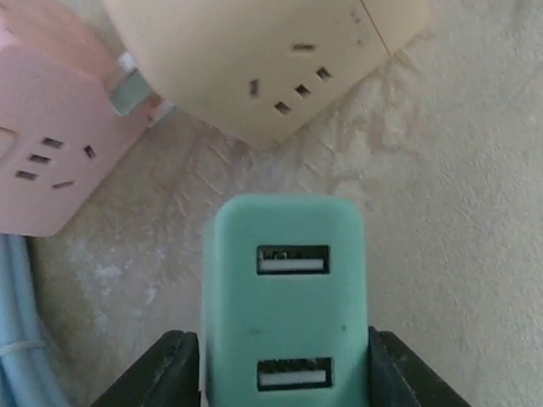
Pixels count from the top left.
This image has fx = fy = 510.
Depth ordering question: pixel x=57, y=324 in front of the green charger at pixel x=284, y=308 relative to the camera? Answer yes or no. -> No
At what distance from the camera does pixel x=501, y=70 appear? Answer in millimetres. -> 123 millimetres
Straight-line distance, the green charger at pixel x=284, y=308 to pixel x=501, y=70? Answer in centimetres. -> 8.4 centimetres
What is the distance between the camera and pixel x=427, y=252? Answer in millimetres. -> 125 millimetres
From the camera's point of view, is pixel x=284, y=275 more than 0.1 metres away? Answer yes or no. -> No
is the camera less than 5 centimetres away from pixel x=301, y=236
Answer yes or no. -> No
